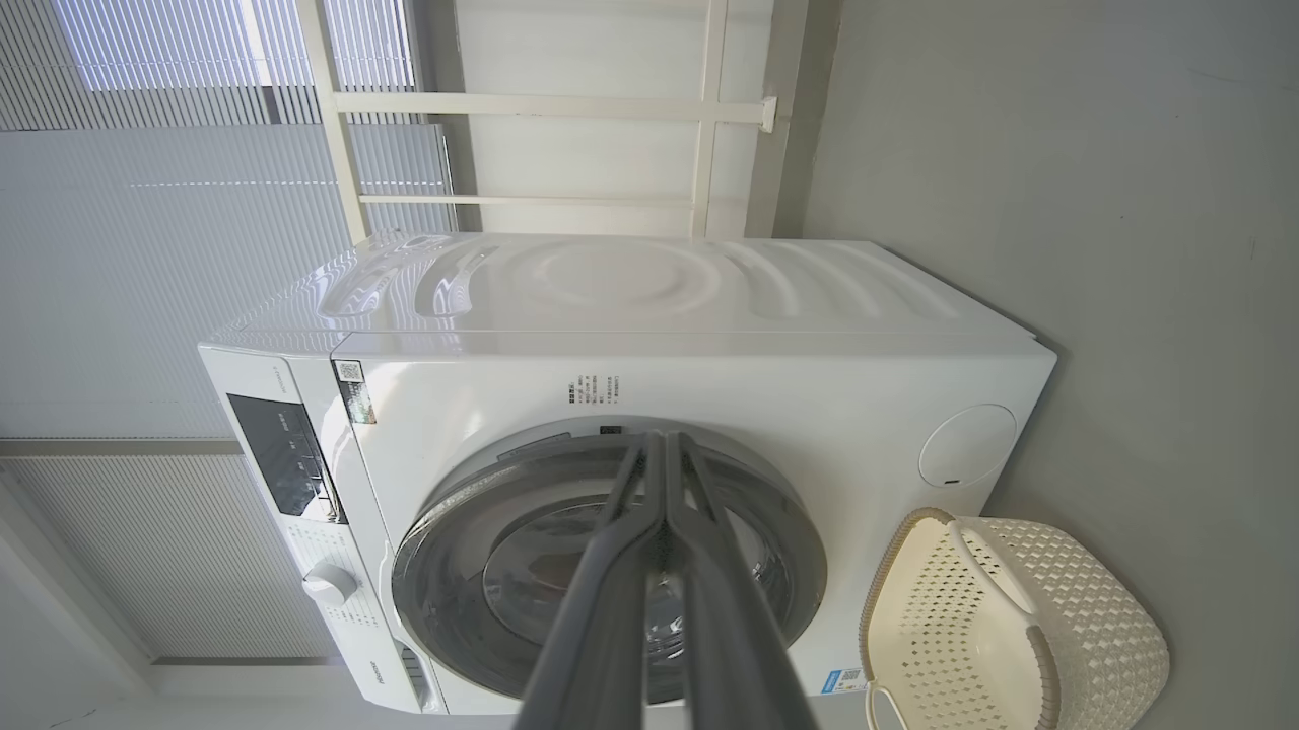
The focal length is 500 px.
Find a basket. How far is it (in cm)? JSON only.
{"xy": [1052, 630], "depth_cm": 35.3}
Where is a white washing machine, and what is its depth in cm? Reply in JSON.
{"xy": [443, 383], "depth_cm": 42.9}
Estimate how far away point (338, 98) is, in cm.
97.3
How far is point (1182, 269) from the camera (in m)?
0.360
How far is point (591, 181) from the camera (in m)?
1.159
